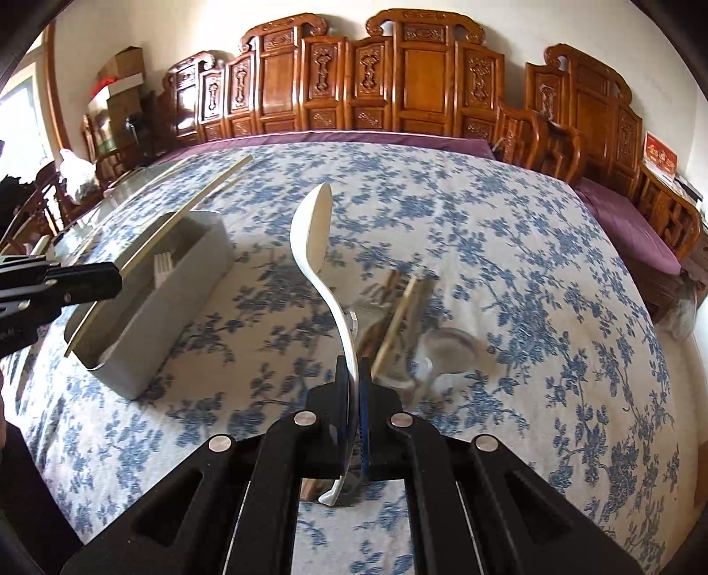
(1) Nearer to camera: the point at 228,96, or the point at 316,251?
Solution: The point at 316,251.
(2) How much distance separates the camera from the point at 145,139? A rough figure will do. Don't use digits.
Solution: One thousand one hundred eighty-four millimetres.
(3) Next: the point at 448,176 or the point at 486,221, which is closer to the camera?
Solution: The point at 486,221.
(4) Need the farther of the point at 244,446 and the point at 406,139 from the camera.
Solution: The point at 406,139.
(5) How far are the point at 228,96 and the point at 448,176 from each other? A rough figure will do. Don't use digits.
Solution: One thousand four hundred twenty-nine millimetres.
